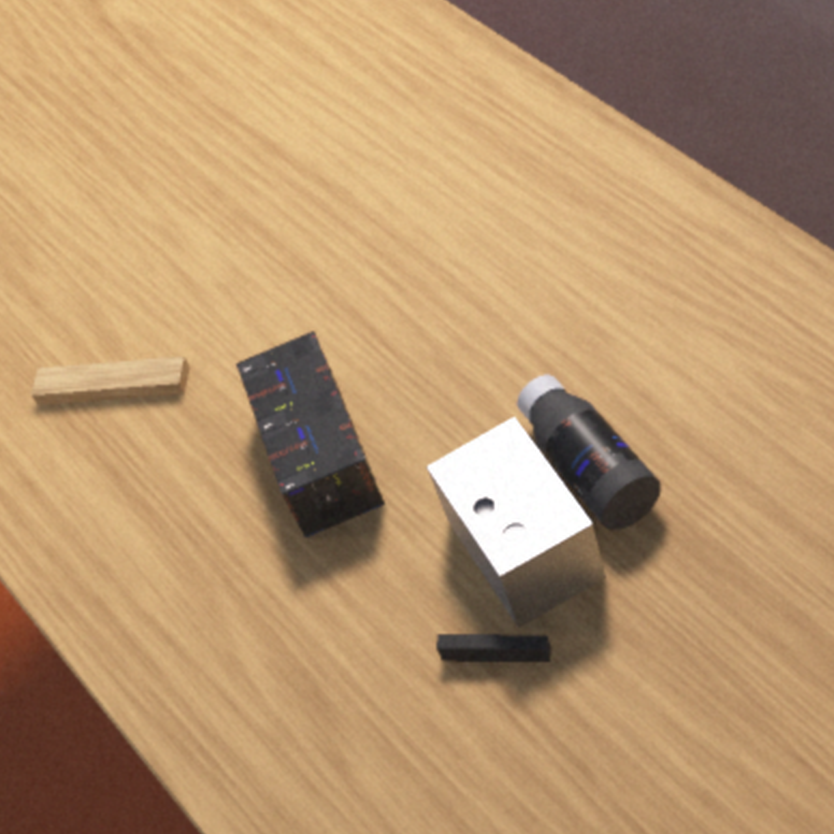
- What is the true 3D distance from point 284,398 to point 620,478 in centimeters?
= 22.4
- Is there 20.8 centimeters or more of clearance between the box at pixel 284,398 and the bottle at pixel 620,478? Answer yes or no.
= no
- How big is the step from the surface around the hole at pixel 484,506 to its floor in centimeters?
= 0.7
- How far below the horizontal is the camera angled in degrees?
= 51
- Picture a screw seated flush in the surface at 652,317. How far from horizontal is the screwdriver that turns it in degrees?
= 90
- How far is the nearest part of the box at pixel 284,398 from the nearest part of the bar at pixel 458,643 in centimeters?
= 11.4
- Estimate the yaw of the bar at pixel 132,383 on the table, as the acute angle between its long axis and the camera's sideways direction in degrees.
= 5
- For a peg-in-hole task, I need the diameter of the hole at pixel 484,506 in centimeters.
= 1.4
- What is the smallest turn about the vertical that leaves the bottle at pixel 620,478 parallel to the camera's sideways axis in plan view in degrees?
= 60
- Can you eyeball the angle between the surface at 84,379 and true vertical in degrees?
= 89
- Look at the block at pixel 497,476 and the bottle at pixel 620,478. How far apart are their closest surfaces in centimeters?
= 1.0
